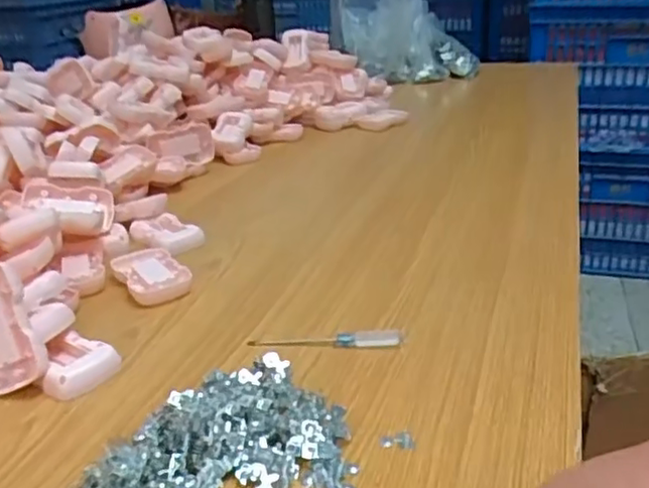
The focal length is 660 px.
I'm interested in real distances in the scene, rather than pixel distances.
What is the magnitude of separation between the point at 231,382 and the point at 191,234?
0.914 feet

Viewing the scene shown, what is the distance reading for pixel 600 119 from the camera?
1889 mm

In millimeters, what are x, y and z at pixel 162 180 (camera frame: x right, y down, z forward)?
(-212, -82, 870)

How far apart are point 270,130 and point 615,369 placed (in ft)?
2.129

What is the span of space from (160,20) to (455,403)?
1328 mm

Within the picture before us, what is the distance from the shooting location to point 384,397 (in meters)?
0.451

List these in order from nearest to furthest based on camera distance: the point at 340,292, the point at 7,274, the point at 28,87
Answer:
the point at 7,274
the point at 340,292
the point at 28,87

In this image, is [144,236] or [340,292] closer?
[340,292]

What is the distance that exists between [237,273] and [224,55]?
1.901 feet

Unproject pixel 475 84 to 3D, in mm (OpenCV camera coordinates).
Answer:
(328, -348, 1447)

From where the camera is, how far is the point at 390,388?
46.4 cm

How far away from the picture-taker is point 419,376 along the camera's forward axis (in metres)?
0.479

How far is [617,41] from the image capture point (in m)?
1.759

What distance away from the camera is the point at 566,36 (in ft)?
5.720

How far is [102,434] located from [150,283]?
19.3cm

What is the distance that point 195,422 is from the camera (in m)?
0.405

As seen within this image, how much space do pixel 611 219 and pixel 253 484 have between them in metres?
1.971

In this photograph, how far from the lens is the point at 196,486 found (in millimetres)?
374

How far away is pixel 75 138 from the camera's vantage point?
0.852m

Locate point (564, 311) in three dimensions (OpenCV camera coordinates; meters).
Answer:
(0.197, 0.055, 0.544)

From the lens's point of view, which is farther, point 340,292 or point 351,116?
point 351,116

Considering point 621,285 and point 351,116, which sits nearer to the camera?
point 351,116

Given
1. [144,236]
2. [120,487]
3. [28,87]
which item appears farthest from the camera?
[28,87]
